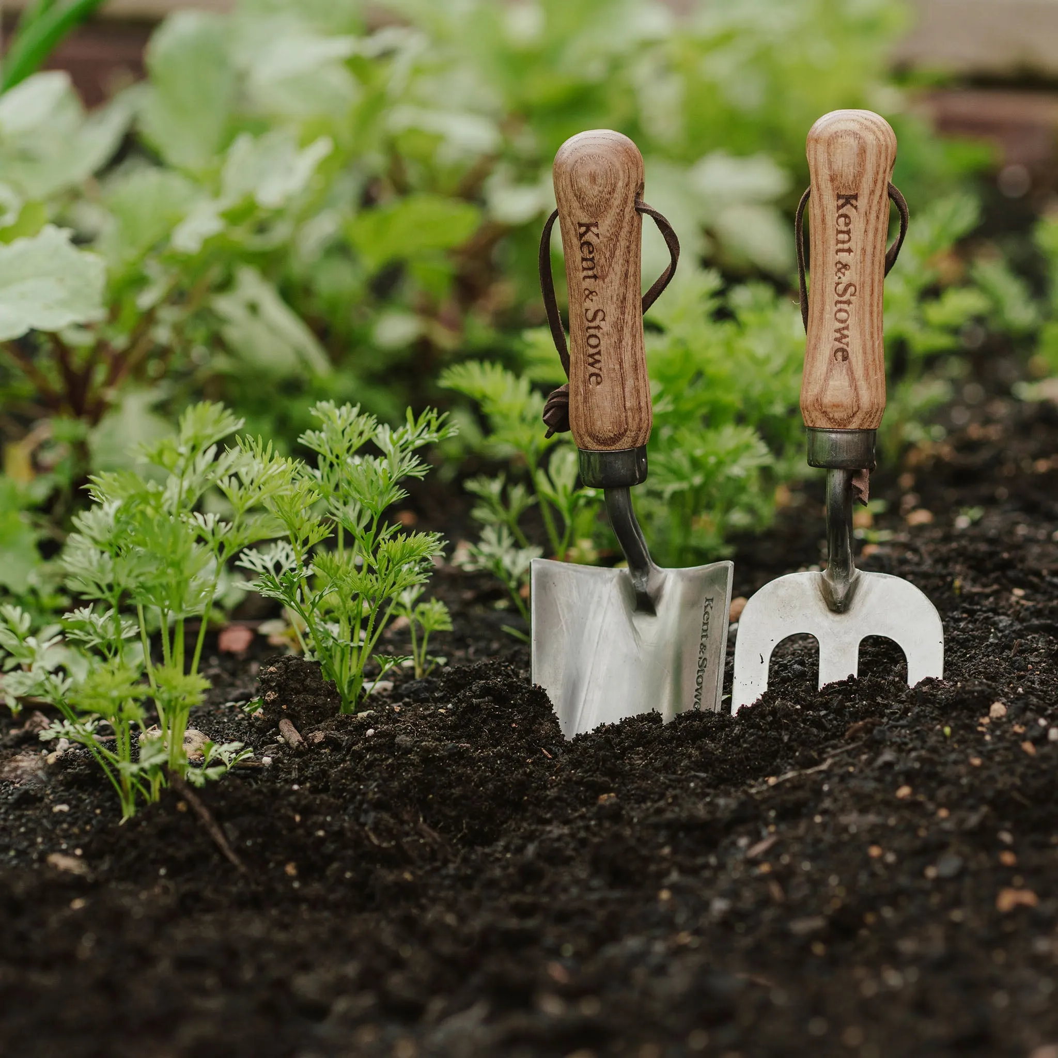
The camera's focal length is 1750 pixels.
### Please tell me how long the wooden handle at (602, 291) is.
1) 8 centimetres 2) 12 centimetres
2

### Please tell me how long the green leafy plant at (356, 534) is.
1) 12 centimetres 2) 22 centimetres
1

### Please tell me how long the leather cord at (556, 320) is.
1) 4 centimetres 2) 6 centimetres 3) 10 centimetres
3

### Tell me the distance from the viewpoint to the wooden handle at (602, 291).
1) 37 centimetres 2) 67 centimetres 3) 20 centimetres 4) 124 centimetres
2

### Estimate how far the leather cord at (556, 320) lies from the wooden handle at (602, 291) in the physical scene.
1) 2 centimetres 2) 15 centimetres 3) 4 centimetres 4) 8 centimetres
3

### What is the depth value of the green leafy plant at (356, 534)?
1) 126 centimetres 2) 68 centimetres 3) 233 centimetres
2

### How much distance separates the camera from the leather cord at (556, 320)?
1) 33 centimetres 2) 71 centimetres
2

